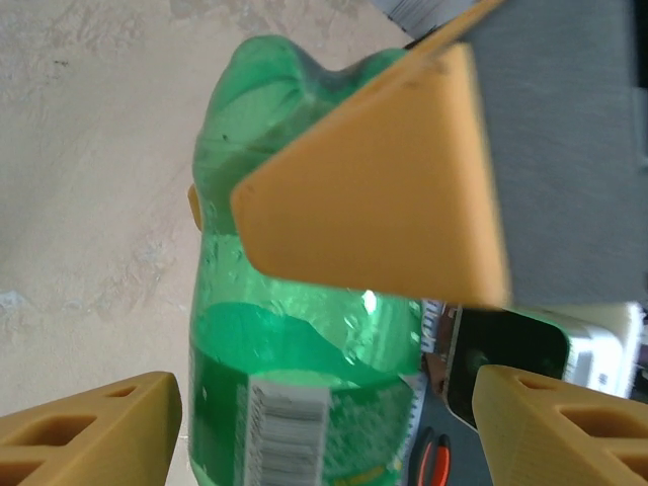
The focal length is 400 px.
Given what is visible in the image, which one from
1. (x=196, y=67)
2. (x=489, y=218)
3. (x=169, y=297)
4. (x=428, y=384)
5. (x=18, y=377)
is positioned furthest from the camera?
(x=428, y=384)

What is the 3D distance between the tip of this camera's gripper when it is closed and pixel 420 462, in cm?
42.7

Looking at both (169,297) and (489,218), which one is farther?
(169,297)

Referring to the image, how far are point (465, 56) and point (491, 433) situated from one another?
0.252 ft

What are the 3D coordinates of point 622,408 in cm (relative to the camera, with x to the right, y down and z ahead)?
(5.3, 3.0, 6.9)

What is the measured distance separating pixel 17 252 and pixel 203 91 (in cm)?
23.6

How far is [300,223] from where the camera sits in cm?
6.0

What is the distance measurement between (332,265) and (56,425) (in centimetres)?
6.0

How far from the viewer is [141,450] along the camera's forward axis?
76 millimetres

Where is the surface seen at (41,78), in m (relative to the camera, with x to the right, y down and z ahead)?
(-0.251, -0.145, 0.351)

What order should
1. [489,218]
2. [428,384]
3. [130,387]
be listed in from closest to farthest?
[489,218], [130,387], [428,384]

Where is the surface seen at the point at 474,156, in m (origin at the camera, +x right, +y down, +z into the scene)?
(0.020, -0.011, 0.051)

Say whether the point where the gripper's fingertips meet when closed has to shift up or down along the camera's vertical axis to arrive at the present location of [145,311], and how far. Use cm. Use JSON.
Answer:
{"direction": "down", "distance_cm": 2.9}

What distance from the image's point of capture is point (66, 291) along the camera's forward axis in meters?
0.325

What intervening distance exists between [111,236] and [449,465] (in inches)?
17.83

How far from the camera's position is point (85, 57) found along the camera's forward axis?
1.225 feet

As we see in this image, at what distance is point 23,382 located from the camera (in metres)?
0.299

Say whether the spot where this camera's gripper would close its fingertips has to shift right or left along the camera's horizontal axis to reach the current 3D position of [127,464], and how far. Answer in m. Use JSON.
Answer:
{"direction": "left", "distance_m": 0.036}

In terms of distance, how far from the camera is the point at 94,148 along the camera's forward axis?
0.361m

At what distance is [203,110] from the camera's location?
1.384 ft

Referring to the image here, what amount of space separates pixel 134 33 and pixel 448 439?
0.578m

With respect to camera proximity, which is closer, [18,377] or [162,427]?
[162,427]

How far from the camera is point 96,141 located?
1.189ft

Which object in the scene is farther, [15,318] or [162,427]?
[15,318]

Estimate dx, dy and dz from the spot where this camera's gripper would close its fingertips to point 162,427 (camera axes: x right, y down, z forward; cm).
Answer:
(-3.5, 0.6, -0.9)

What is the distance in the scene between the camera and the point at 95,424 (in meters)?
0.067

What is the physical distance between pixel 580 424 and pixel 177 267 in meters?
0.354
